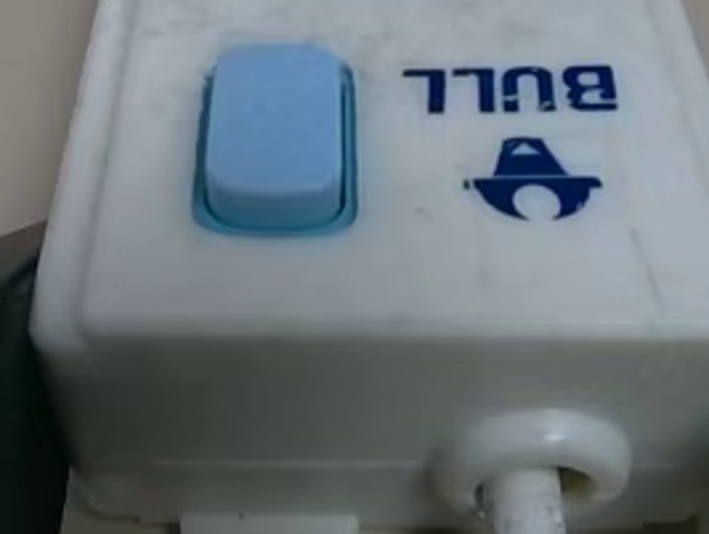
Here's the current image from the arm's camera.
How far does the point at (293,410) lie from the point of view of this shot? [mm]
about 79mm
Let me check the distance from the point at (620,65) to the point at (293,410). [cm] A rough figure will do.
about 4cm
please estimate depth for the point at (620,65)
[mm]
about 89mm
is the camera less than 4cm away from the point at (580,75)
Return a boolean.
false
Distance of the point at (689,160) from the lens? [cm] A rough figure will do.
about 8cm
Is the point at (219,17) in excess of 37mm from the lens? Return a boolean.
true
